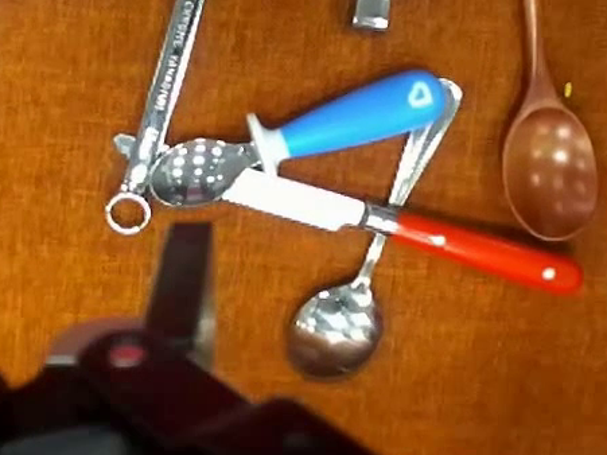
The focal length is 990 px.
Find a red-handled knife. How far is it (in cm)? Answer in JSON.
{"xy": [265, 193], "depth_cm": 44.1}
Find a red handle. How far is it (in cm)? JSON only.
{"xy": [510, 260], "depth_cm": 44.6}
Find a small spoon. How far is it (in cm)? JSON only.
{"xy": [547, 146], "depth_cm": 44.2}
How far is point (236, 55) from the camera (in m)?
0.432
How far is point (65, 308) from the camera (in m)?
0.450
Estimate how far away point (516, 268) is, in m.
0.447
